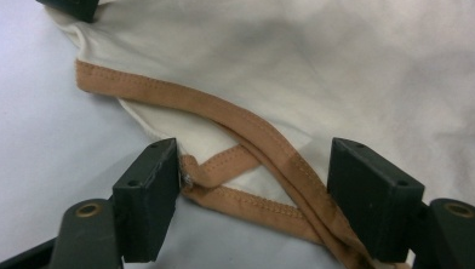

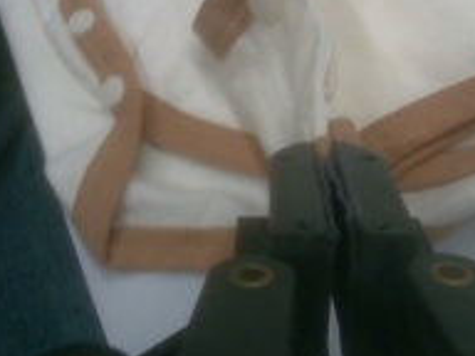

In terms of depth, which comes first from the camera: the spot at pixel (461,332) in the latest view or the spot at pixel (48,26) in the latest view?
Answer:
the spot at pixel (461,332) in the latest view
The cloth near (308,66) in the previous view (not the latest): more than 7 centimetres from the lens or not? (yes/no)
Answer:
yes
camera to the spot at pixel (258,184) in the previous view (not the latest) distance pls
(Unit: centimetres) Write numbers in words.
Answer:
eleven centimetres
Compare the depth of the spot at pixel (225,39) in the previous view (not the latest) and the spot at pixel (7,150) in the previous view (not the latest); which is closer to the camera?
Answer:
the spot at pixel (7,150) in the previous view (not the latest)
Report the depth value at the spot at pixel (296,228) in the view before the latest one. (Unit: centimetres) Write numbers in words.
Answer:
ten centimetres
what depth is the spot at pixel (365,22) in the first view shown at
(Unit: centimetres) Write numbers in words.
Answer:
sixteen centimetres
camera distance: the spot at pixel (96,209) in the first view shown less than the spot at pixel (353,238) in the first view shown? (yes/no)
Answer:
yes
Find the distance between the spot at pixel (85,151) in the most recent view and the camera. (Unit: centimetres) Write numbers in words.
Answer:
fifteen centimetres
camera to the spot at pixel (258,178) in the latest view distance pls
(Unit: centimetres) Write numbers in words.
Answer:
fourteen centimetres
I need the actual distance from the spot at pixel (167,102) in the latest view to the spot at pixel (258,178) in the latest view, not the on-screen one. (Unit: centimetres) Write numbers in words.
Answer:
four centimetres
